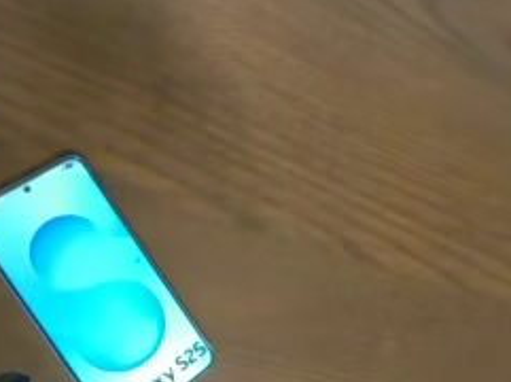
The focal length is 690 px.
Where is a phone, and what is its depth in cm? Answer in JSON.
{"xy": [96, 296], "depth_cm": 37.7}
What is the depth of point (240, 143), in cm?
46.2
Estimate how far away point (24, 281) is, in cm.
36.2
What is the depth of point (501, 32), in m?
0.638
